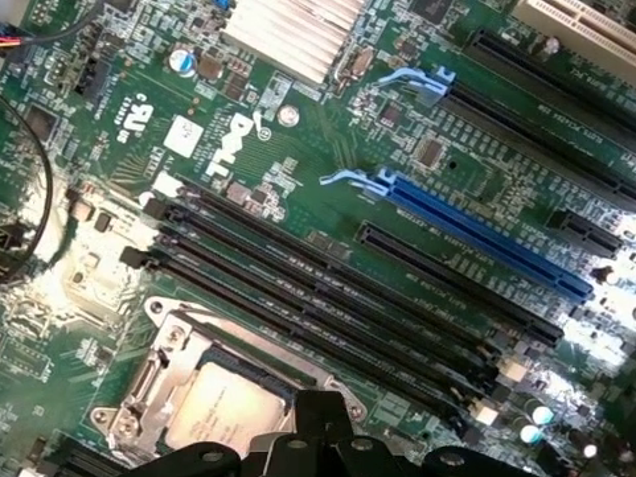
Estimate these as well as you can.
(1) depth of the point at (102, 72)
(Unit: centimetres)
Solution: 19.1 centimetres
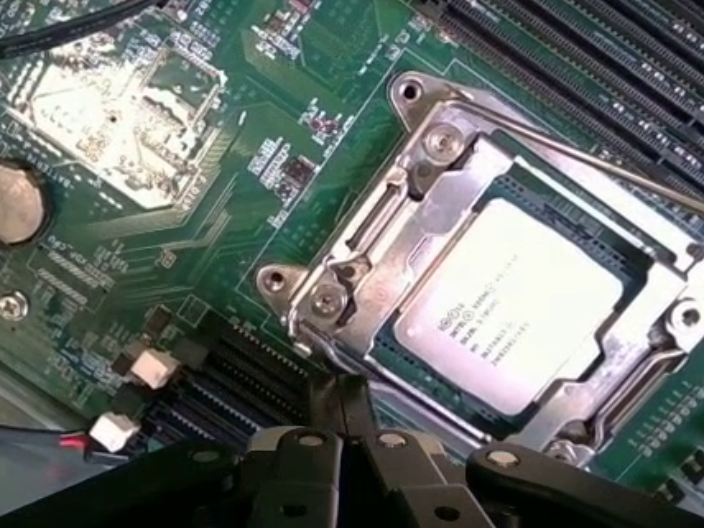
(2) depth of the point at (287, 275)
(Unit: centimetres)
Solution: 15.8 centimetres
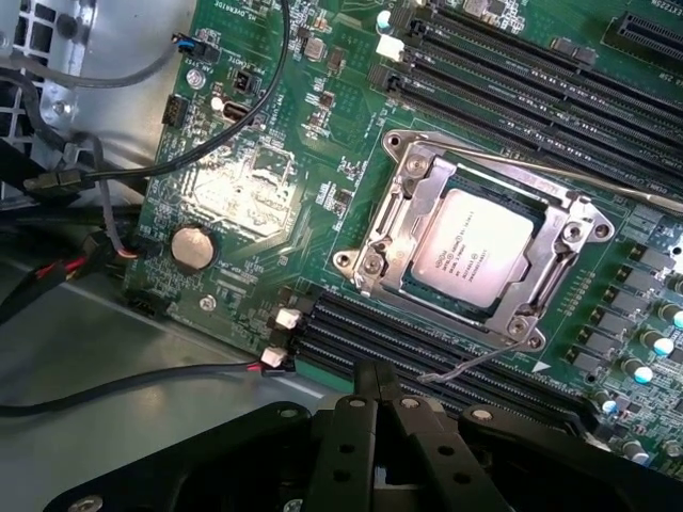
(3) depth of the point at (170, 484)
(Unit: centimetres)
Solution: 7.5 centimetres
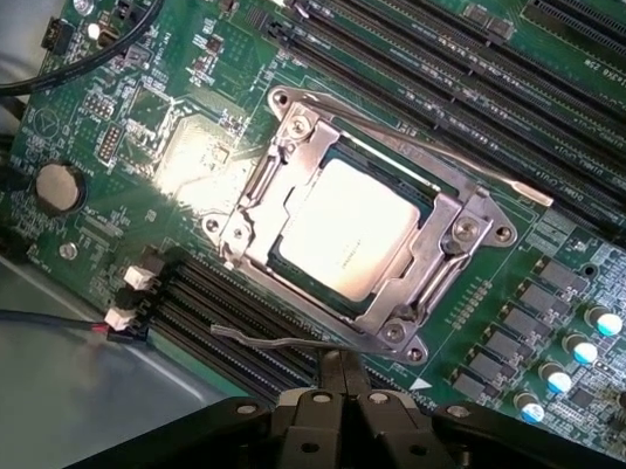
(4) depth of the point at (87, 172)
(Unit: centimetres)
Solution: 19.2 centimetres
